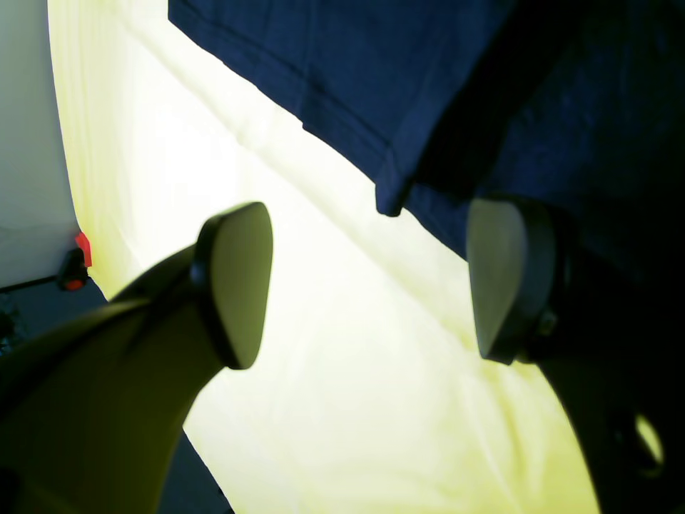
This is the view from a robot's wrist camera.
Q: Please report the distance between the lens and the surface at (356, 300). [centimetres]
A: Estimated at 24.9 centimetres.
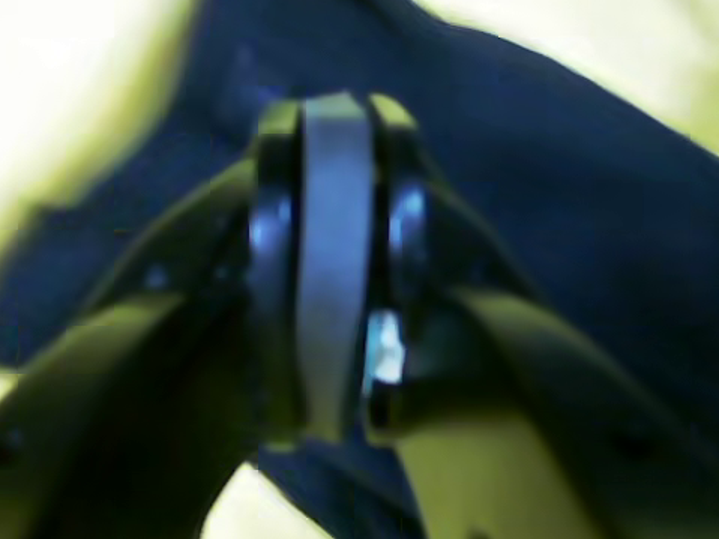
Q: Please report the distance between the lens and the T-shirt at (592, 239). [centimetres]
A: Estimated at 32.5 centimetres.
